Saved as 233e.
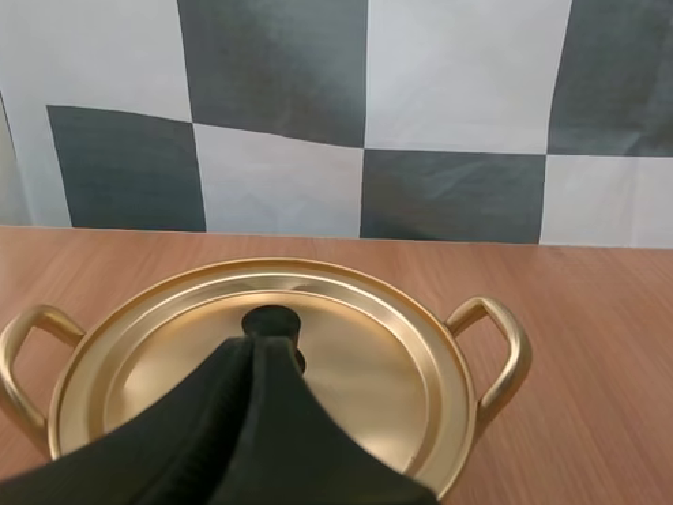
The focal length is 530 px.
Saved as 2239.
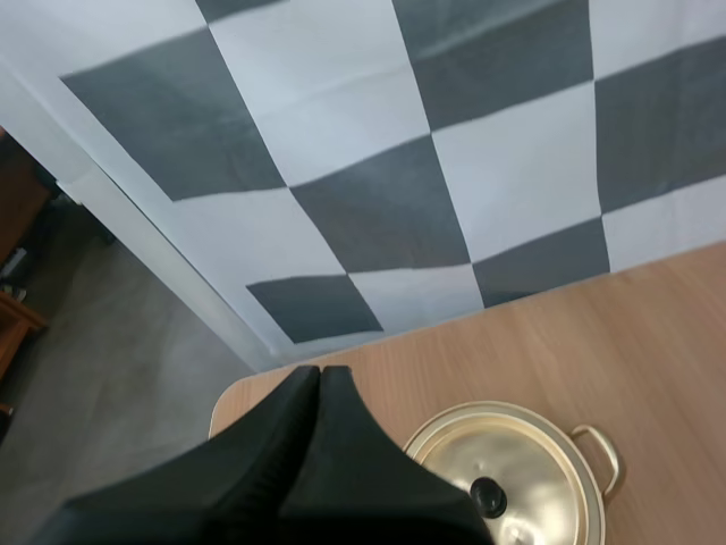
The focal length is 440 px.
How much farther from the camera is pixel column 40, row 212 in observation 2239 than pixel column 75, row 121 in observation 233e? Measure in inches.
93.4 inches.
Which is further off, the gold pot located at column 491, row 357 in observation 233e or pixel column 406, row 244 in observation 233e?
Pixel column 406, row 244 in observation 233e.
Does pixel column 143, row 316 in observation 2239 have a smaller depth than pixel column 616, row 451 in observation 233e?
No.
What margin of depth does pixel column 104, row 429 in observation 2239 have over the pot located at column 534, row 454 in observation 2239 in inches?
50.1 inches.
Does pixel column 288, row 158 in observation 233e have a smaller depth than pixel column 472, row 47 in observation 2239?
No.
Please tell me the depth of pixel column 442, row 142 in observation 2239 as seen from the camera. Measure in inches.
17.3 inches.
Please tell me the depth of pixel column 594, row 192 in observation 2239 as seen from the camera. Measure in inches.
18.8 inches.
